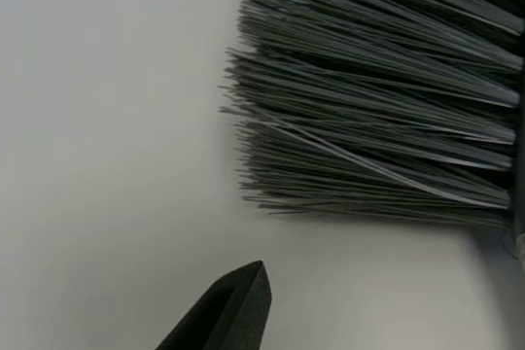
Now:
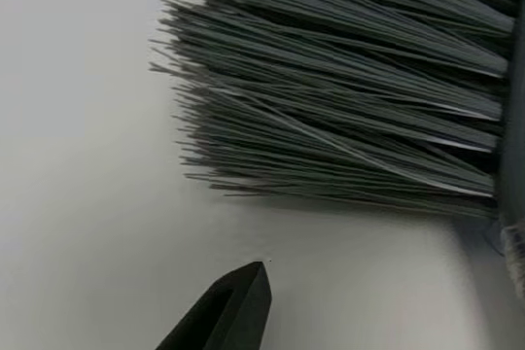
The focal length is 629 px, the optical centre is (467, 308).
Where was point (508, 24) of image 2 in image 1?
[519, 63]
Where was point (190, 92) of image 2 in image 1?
[246, 127]
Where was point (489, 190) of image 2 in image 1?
[506, 203]
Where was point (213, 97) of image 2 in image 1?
[265, 130]
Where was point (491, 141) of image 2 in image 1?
[506, 161]
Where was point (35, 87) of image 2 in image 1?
[88, 123]
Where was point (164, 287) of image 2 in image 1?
hidden
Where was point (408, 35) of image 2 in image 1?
[434, 74]
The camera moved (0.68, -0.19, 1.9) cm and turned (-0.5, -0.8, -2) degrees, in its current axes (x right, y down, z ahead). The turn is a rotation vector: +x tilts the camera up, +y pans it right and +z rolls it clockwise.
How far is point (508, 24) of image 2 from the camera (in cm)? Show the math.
Same point in image 1: (519, 63)
Lens distortion: small
Corrected for the turn = (519, 63) rotated by (0.5, 0.8, 2) degrees = (537, 58)
Shift in y = 58 − 24 = 34 px
Pixels from centre = 58 − 308 = -250 px
Depth = (focal length × move down − pixels from centre × move ahead) / shift = (629 × (-0.19) − (-250) × 1.9) / 34 = (-119.51 − (-475)) / 34 = 355.49 / 34 = 10.5 cm
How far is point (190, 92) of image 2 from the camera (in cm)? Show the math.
Same point in image 1: (246, 127)
Lens distortion: small
Corrected for the turn = (246, 127) rotated by (0.5, 0.8, 2) degrees = (262, 114)
Shift in x = 262 − 190 = 72 px
Pixels from centre = 262 − 467 = -205 px
Depth = (focal length × move right − pixels from centre × move ahead) / shift = (629 × 0.68 − (-205) × 1.9) / 72 = (427.72 − (-389.5)) / 72 = 817.22 / 72 = 11.4 cm
